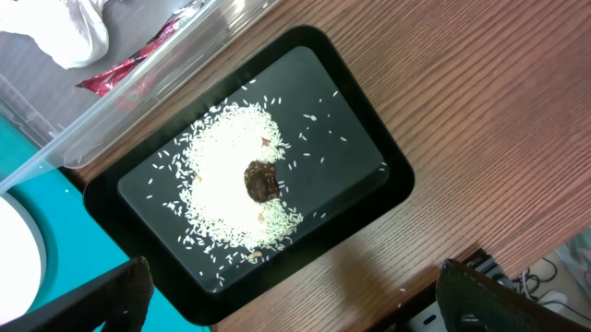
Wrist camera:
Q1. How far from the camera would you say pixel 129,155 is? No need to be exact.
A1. Roughly 30 cm.

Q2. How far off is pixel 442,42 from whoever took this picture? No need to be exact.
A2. Roughly 30 cm.

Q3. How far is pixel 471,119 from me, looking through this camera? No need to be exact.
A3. Roughly 31 cm.

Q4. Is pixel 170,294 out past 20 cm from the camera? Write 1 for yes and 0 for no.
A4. 1

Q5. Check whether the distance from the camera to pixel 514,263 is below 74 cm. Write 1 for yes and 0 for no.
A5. 1

